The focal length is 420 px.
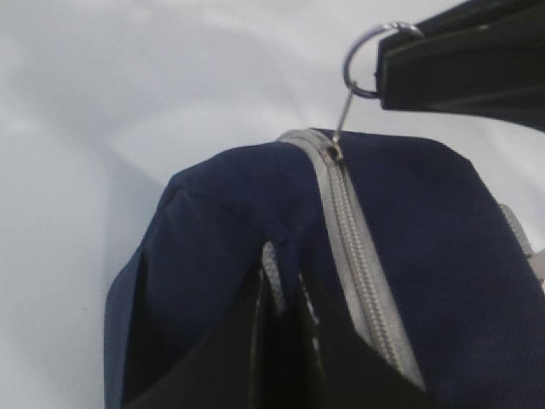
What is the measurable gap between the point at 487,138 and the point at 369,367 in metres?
0.47

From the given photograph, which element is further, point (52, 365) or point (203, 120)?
point (203, 120)

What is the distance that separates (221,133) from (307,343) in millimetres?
284

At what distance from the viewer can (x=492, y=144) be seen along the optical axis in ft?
1.55

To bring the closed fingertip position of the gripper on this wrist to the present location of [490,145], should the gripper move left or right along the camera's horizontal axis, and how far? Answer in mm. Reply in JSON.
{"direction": "right", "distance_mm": 240}

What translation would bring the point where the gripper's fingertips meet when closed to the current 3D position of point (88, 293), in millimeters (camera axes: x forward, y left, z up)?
(158, 124, -33)

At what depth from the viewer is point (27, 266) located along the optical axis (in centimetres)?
27.5

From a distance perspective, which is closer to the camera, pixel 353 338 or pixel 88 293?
pixel 353 338

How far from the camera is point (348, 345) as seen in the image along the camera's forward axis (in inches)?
3.12

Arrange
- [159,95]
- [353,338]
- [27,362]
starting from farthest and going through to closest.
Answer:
[159,95] → [27,362] → [353,338]

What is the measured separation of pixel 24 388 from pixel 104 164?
153 mm

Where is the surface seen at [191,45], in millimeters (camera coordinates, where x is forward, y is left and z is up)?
(383, 74, 132)

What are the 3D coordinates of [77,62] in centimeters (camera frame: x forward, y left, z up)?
(34.1, 15.7, 10.3)

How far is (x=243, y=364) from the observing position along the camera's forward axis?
0.241ft

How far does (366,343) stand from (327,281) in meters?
0.04

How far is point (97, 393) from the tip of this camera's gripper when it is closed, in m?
0.20

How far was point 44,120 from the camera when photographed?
0.31 m

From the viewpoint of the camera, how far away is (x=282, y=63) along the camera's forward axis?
0.41m

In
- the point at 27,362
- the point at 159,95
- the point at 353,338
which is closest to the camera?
the point at 353,338

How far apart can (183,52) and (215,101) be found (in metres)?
0.06

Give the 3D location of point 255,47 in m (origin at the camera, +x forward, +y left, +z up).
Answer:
(0.406, 0.017, 0.138)

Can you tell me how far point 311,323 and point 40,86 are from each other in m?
0.32

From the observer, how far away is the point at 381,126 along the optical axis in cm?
42.6

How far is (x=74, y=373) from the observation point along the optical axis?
0.26 meters

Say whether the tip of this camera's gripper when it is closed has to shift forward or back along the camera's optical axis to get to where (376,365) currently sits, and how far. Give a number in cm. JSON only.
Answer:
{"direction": "back", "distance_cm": 4.7}

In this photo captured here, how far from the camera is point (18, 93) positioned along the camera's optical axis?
0.32 m
